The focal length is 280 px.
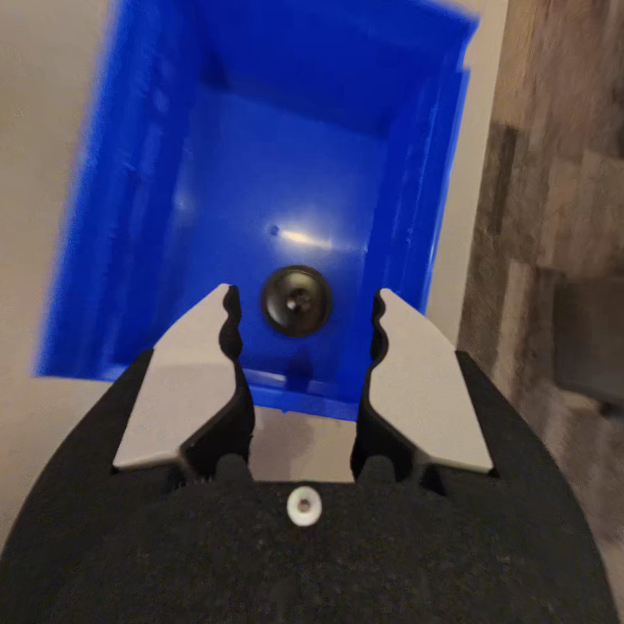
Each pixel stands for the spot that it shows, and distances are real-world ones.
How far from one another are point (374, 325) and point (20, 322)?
297 millimetres

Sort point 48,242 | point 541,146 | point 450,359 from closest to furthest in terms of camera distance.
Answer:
point 450,359 → point 48,242 → point 541,146

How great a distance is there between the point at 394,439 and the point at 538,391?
52.98 inches

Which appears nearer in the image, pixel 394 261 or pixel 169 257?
pixel 394 261

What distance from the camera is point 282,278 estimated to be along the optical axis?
249 millimetres

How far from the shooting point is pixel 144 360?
0.271 ft

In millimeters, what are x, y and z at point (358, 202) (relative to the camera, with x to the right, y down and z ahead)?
(46, -110, 281)

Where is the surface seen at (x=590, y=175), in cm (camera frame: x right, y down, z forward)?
(109.0, -53.9, 111.9)

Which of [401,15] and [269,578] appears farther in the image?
[401,15]

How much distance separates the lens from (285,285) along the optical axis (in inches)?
9.78

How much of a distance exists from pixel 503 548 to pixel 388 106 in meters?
0.313

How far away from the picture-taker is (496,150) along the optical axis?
105.5 centimetres

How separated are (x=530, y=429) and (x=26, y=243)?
1.145 ft

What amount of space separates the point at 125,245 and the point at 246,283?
9.9 centimetres

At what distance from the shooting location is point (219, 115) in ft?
0.846

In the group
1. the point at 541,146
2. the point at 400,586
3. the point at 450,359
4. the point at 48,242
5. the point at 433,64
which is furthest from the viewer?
the point at 541,146

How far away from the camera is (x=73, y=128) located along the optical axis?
9.41 inches

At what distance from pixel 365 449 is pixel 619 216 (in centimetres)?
166.4

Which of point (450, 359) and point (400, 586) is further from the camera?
point (450, 359)

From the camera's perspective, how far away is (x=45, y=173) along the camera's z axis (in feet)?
0.774

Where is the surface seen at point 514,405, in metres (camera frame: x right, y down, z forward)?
(0.758, 0.351, 1.069)

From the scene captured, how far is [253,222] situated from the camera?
10.41 inches

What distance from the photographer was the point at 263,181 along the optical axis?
266mm
